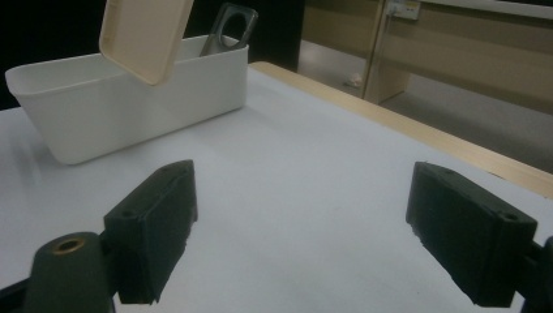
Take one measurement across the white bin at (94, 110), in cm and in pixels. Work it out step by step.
Real span ~ 25.6 cm
Edge pixels: (31, 117), (246, 82)
Span in pixels = sqrt((246 - 31)**2 + (117 - 82)**2) = 218 px
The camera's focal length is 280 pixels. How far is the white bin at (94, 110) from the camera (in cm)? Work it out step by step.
Distance = focal length * real span / span in pixels = 280 * 25.6 / 218 = 32.9 cm
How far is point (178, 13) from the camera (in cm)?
24.4
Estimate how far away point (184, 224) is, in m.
0.085
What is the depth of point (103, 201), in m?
0.284
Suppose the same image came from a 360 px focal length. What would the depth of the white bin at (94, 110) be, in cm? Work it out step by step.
Distance = focal length * real span / span in pixels = 360 * 25.6 / 218 = 42.3 cm
